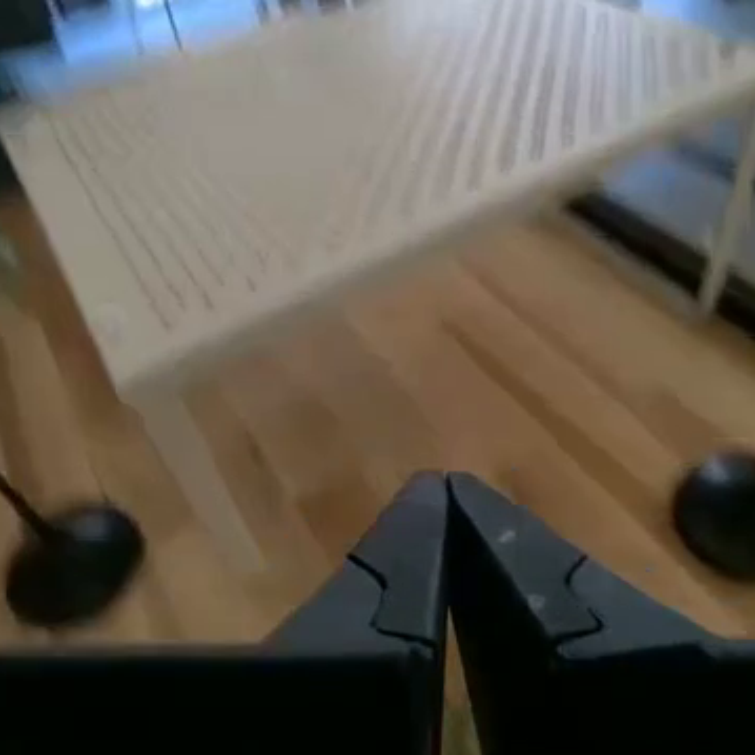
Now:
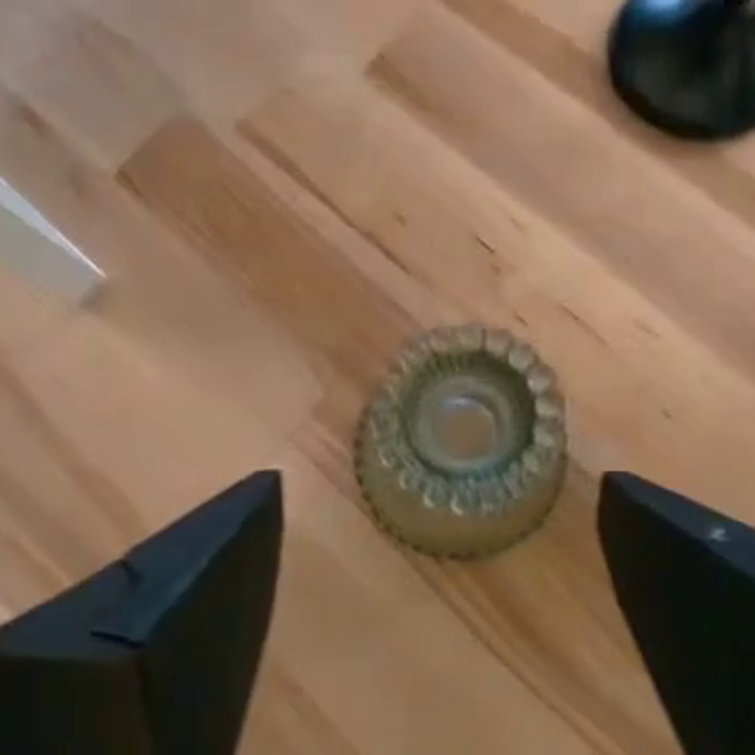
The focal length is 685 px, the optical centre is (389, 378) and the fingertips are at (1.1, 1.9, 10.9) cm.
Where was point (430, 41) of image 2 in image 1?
[544, 469]
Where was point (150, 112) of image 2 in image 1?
[335, 469]
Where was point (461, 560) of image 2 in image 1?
out of view
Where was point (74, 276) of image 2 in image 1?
[246, 560]
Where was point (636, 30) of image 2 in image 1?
[696, 493]
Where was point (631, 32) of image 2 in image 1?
[692, 494]
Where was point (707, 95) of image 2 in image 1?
[746, 548]
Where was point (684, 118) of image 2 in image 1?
[727, 562]
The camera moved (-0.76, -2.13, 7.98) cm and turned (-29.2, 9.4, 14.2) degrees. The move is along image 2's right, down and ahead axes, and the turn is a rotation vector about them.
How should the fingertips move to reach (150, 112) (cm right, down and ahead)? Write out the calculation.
Match in image 1: (335, 469)
Lens distortion: too large to triangulate
Estimated depth ≈ 26.0 cm
Right of the camera = (x - centre x) · depth / focal length = (150 - 389) · 26.0 / 685 = -9.1 cm
Down from the camera = (y - centre y) · depth / focal length = (112 - 378) · 26.0 / 685 = -10.1 cm
Offset = (right, down, depth) - fingertips = (-9.1, -10.1, 26.0) - (1.1, 1.9, 10.9) = (-10.2, -12.0, 15.1) cm
Would the fingertips close on that exact spot? no
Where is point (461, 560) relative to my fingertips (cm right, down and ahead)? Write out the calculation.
Match in image 1: out of view, so can't triangulate
Estimated depth ≈ 21.9 cm
Right of the camera = (x - centre x) · depth / focal length = (461 - 389) · 21.9 / 685 = 2.3 cm
Down from the camera = (y - centre y) · depth / focal length = (560 - 378) · 21.9 / 685 = 5.8 cm
Offset = (right, down, depth) - fingertips = (2.3, 5.8, 21.9) - (1.1, 1.9, 10.9) = (1.2, 3.9, 11.0) cm
Would the fingertips close on that exact spot? no
